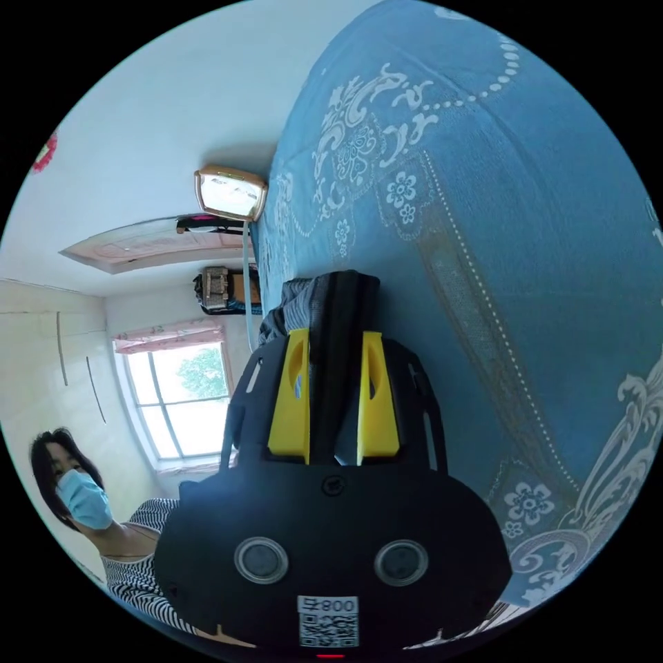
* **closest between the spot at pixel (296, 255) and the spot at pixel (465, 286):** the spot at pixel (465, 286)
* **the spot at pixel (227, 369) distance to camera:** 326 centimetres
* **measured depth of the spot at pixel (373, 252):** 21 centimetres
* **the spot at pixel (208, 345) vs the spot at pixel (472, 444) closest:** the spot at pixel (472, 444)
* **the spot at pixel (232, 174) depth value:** 65 centimetres
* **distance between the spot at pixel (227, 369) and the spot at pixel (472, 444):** 382 centimetres
